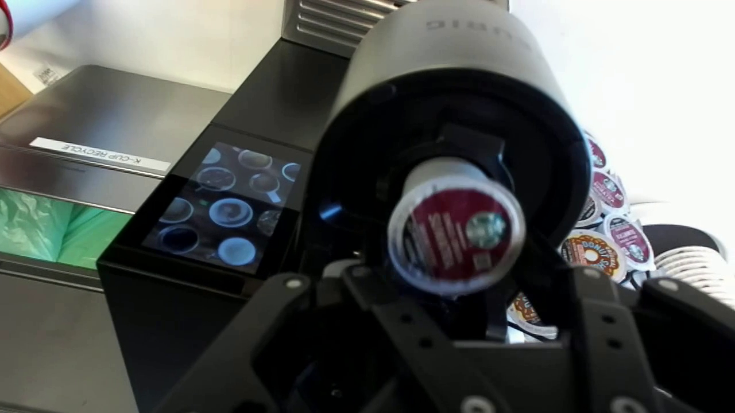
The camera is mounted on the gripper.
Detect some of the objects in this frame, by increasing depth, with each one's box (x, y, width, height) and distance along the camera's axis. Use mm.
- black coffee machine: [98, 0, 313, 413], 227 mm
- green plastic bag: [0, 189, 73, 73], 411 mm
- green plastic bag: [57, 205, 74, 65], 439 mm
- brown cardboard box: [0, 65, 32, 53], 499 mm

